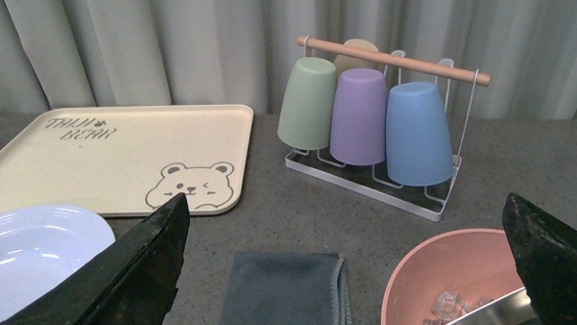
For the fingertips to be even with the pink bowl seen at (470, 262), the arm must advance 154 millimetres.
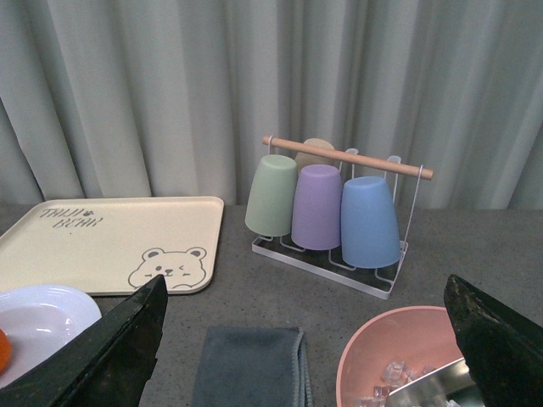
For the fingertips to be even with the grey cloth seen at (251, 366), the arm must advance 162 millimetres.
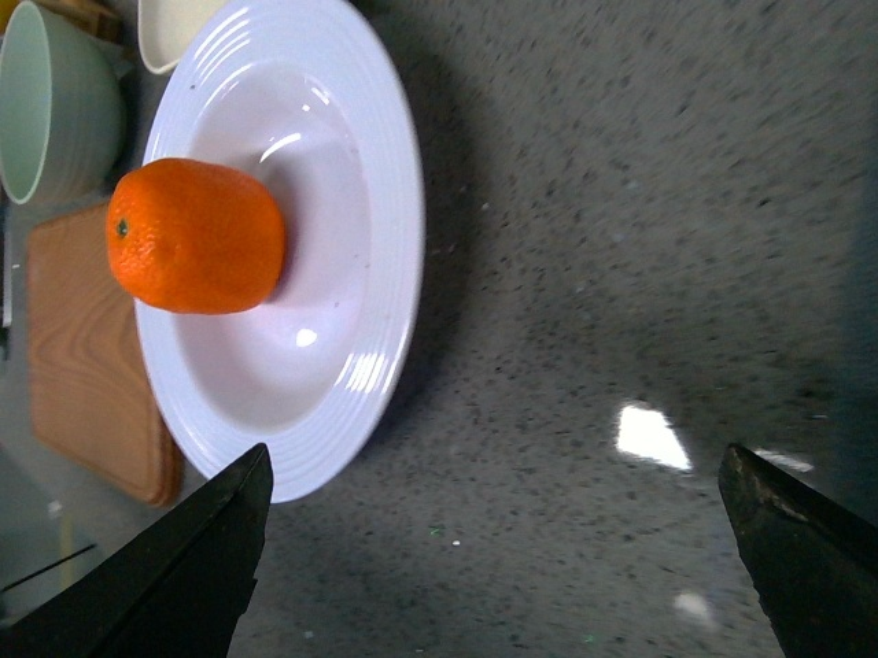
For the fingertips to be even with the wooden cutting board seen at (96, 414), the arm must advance 268 millimetres.
